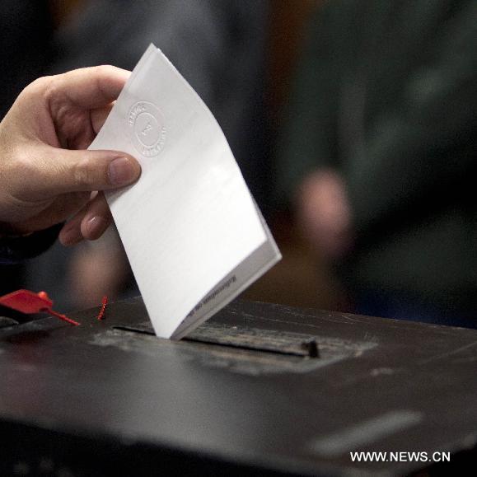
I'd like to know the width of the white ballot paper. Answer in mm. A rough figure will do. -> 77 mm.
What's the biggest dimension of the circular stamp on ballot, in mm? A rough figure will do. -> 33 mm.
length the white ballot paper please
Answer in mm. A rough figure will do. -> 153 mm.
